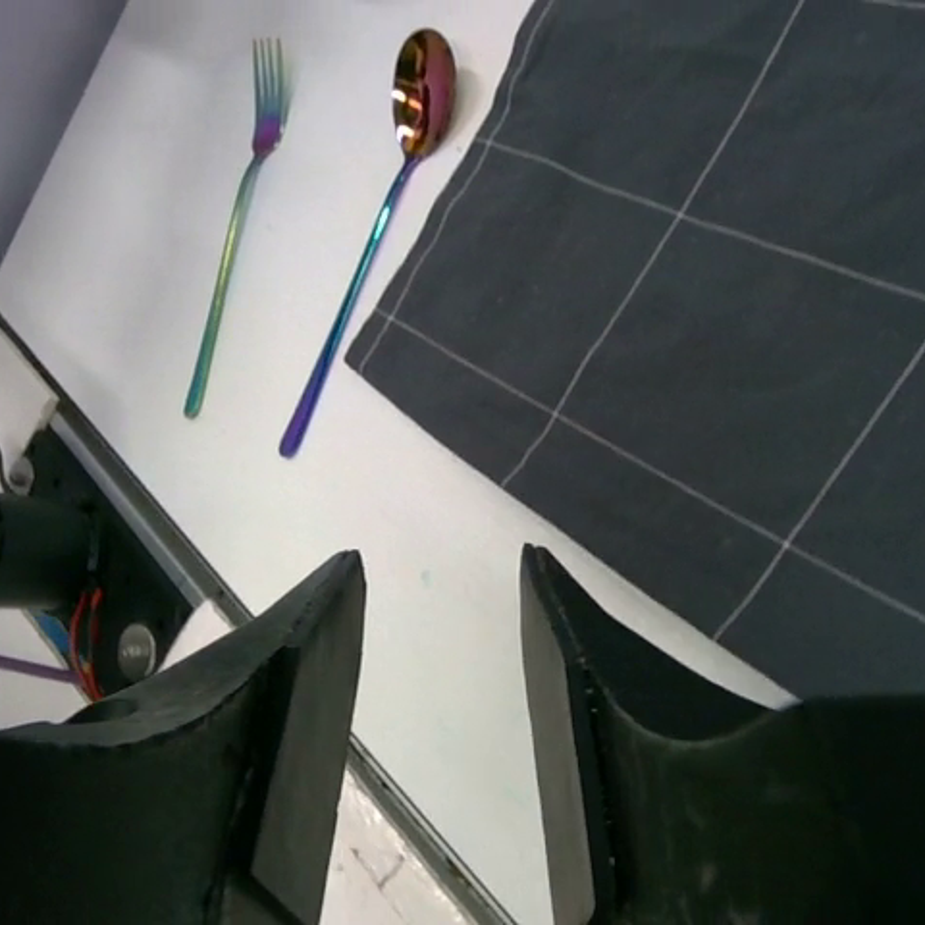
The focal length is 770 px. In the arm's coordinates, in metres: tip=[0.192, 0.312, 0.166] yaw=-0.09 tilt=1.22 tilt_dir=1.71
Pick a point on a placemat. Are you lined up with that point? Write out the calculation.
Placemat: pixel (737, 293)
Going straight down, the gripper lands at: (668, 616)
Gap right in the image ≈ 0.036 m
Gap up in the image ≈ 0.109 m
Image right, in the arm's axes = (cos(yaw), sin(yaw)) = (cos(-0.09), sin(-0.09)) = (0.996, -0.090)
Image up, in the arm's axes = (-sin(yaw), cos(yaw)) = (0.090, 0.996)
Move = gap right × image right + gap up × image up = 0.036 × (0.996, -0.090) + 0.109 × (0.090, 0.996) = (0.046, 0.105) m
New position = tip + move = (0.192, 0.312) + (0.046, 0.105) = (0.238, 0.417) m
Length of the move = √(0.046² + 0.105²) = 0.115 m
Lined up (within 0.02 m)? 0.115 ≥ 0.02, so no
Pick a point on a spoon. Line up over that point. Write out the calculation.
Spoon: pixel (422, 87)
Going straight down, the gripper lands at: (668, 616)
Gap right in the image ≈ -0.081 m
Gap up in the image ≈ 0.235 m
Image right, in the arm's axes = (cos(yaw), sin(yaw)) = (cos(-0.09), sin(-0.09)) = (0.996, -0.090)
Image up, in the arm's axes = (-sin(yaw), cos(yaw)) = (0.090, 0.996)
Move = gap right × image right + gap up × image up = -0.081 × (0.996, -0.090) + 0.235 × (0.090, 0.996) = (-0.060, 0.241) m
New position = tip + move = (0.192, 0.312) + (-0.060, 0.241) = (0.132, 0.553) m
Length of the move = √((-0.060)² + 0.241²) = 0.248 m
Lined up to begin with (within 0.02 m)? 0.248 ≥ 0.02, so no
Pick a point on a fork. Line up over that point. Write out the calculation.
Fork: pixel (264, 49)
Going straight down, the gripper lands at: (668, 616)
Gap right in the image ≈ -0.193 m
Gap up in the image ≈ 0.320 m
Image right, in the arm's axes = (cos(yaw), sin(yaw)) = (cos(-0.09), sin(-0.09)) = (0.996, -0.090)
Image up, in the arm's axes = (-sin(yaw), cos(yaw)) = (0.090, 0.996)
Move = gap right × image right + gap up × image up = -0.193 × (0.996, -0.090) + 0.320 × (0.090, 0.996) = (-0.163, 0.336) m
New position = tip + move = (0.192, 0.312) + (-0.163, 0.336) = (0.029, 0.648) m
Length of the move = √((-0.163)² + 0.336²) = 0.373 m
Lined up to begin with (within 0.02 m)? 0.373 ≥ 0.02, so no
